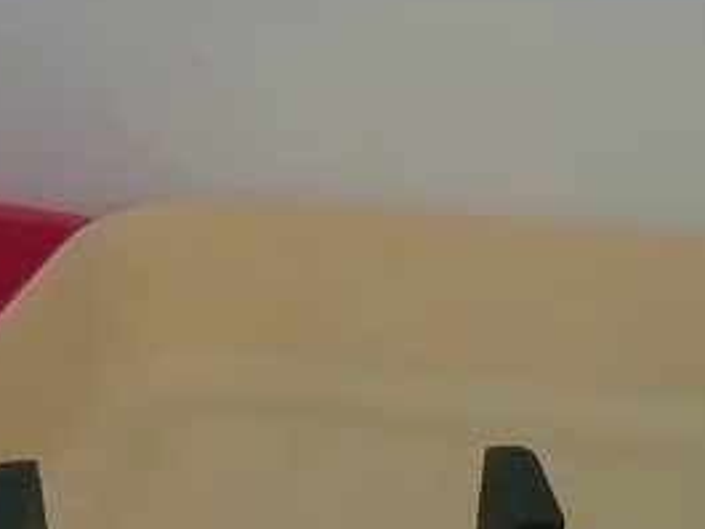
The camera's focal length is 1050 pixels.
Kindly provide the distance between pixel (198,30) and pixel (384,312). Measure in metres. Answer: 0.137
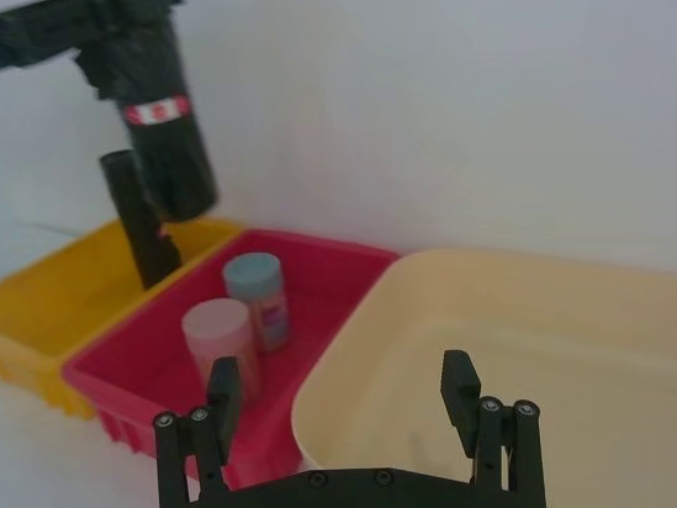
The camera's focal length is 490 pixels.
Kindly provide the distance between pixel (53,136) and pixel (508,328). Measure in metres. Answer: 0.619
